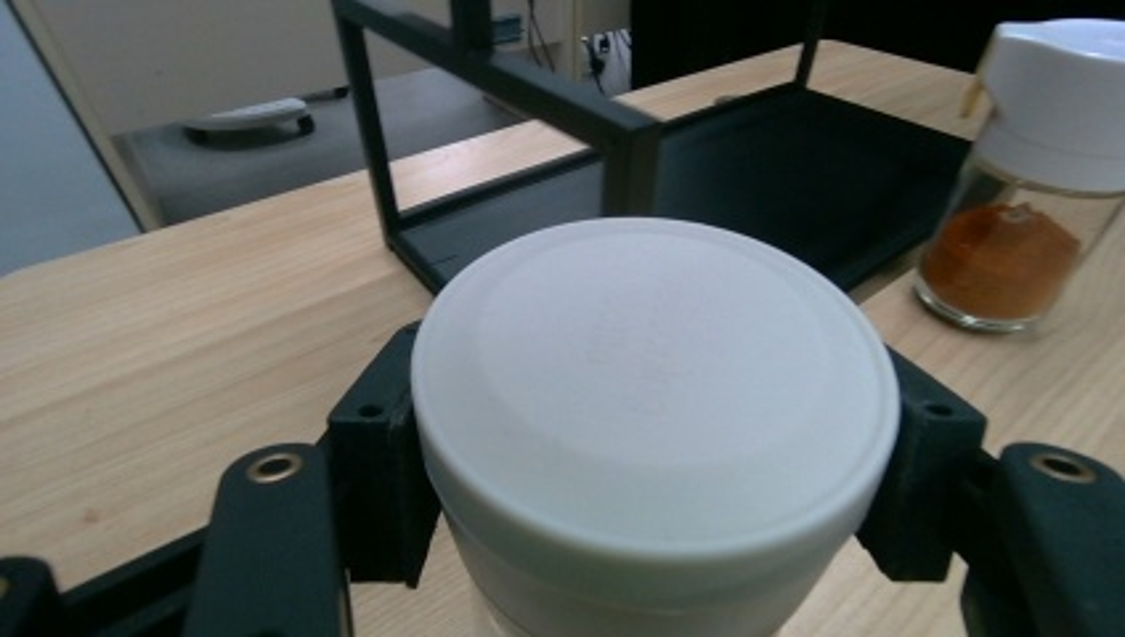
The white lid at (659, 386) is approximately 6 cm in width.
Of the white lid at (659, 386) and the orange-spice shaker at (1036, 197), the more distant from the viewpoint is the orange-spice shaker.
